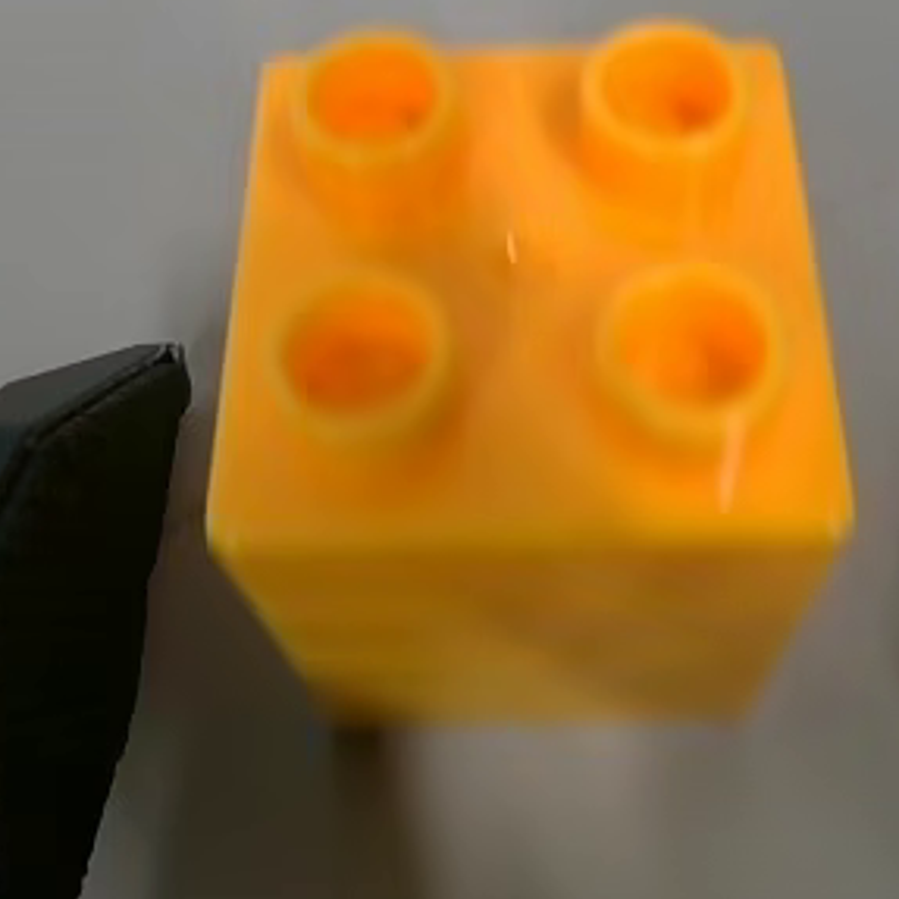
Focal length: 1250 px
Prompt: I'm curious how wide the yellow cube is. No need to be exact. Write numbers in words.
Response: Thirty-three millimetres.

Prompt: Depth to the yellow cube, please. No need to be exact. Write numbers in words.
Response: Sixty-five millimetres.

